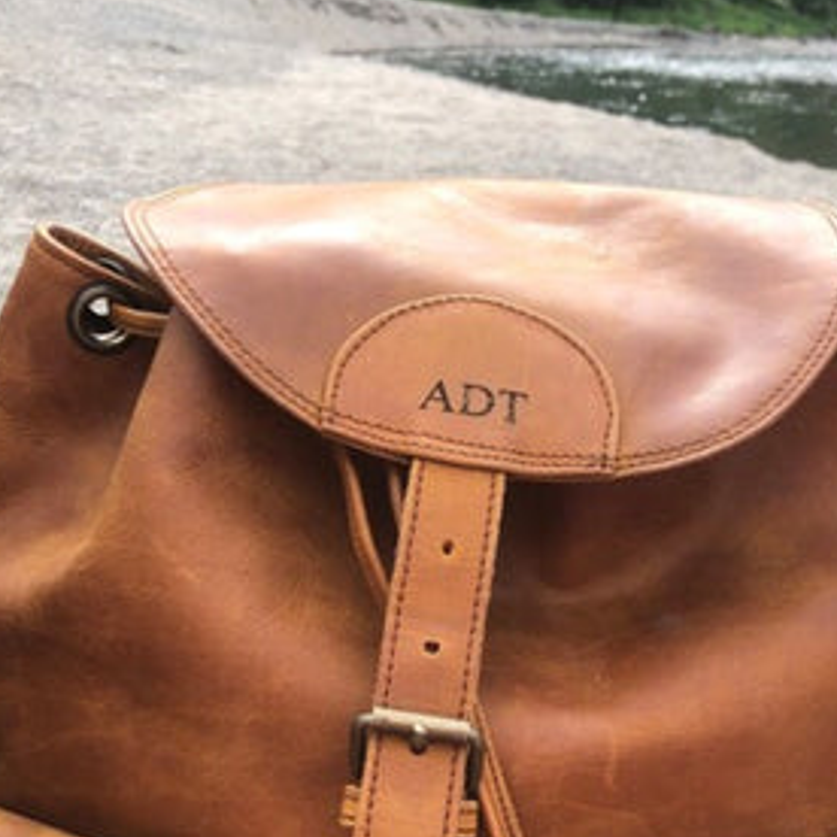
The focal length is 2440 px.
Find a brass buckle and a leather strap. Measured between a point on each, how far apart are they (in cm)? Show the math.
Brass buckle: at (420, 738), depth: about 70.2 cm
Leather strap: at (426, 695), depth: about 70.8 cm
Offset in the image plane: about 1.2 cm
Depth offset = 70.8 - 70.2 = 0.6 cm
Total distance = sqrt(offset in the image plane^2 + depth offset^2) = sqrt(1.2^2 + 0.6^2) = 1.3 cm
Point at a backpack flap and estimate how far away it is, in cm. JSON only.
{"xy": [510, 316], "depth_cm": 74.3}
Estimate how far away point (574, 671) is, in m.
0.749
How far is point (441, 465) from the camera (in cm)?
72.1
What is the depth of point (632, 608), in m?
0.761
